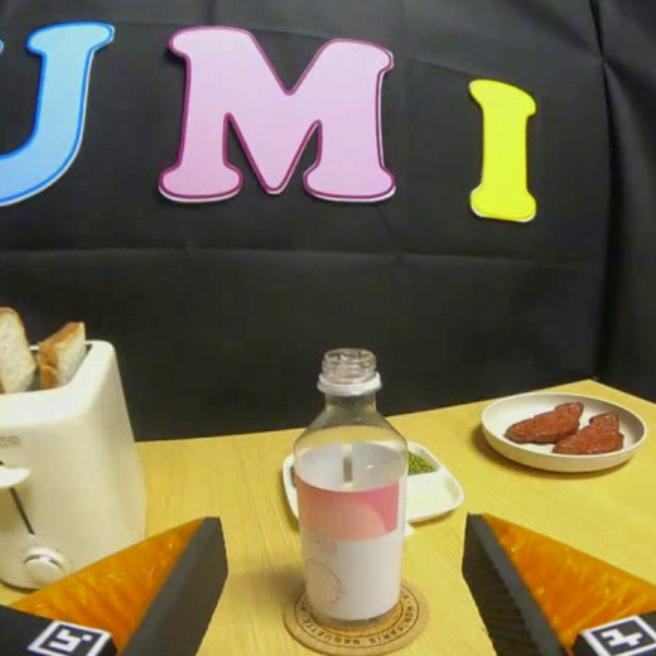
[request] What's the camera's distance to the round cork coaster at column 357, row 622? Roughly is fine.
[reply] 24 cm
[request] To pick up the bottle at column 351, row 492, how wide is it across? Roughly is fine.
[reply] 5 cm
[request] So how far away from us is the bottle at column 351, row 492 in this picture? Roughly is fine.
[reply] 21 cm
